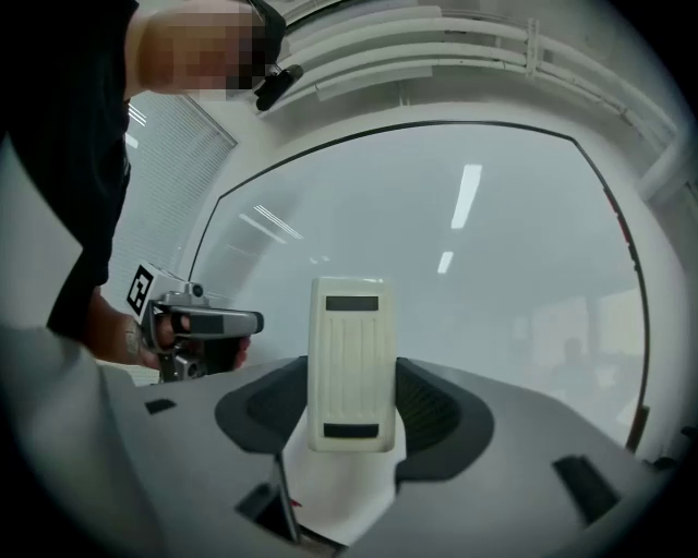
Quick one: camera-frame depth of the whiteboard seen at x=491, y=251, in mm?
169 millimeters

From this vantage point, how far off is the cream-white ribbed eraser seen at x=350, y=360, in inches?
3 inches

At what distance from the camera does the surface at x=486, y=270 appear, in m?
0.17 meters

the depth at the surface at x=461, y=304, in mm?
169 millimeters

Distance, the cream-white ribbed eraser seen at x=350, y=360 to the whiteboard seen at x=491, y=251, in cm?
21 centimeters

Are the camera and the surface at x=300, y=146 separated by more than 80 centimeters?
yep

